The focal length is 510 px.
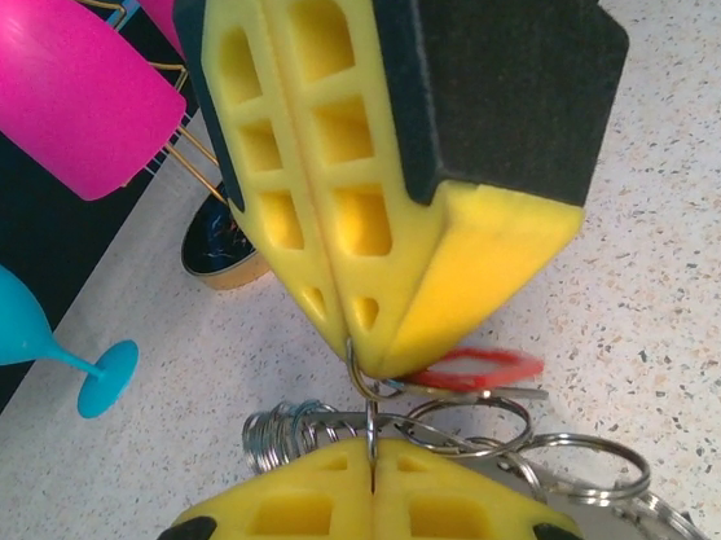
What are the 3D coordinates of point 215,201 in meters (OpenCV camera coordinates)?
(-0.138, -0.065, 0.483)

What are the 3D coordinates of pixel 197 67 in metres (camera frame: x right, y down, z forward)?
(-0.027, -0.034, 0.085)

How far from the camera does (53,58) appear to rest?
0.772 ft

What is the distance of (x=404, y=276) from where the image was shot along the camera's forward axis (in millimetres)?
66

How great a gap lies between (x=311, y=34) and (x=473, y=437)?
0.656ft

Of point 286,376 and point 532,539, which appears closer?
point 532,539

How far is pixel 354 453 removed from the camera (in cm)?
8.2

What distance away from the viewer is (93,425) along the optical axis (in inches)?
16.44

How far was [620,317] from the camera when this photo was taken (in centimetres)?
22.5

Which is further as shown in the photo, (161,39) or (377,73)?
(161,39)

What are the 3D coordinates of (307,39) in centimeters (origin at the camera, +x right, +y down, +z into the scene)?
(-0.7, -3.0, 6.6)

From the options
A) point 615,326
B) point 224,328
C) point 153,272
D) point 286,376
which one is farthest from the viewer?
point 153,272

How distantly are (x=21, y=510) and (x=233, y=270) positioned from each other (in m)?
0.26

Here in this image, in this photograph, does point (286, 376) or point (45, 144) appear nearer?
point (45, 144)

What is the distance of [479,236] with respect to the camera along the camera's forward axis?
0.204 feet

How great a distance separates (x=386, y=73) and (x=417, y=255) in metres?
0.02

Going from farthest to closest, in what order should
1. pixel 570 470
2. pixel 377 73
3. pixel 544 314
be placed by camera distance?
1. pixel 544 314
2. pixel 570 470
3. pixel 377 73

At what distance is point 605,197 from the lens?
0.874 ft

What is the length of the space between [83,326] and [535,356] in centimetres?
48.9

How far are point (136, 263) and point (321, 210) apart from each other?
1.784ft

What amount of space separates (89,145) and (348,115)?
0.771 feet

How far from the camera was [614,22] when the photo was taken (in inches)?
3.02

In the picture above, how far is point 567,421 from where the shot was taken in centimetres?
21.2
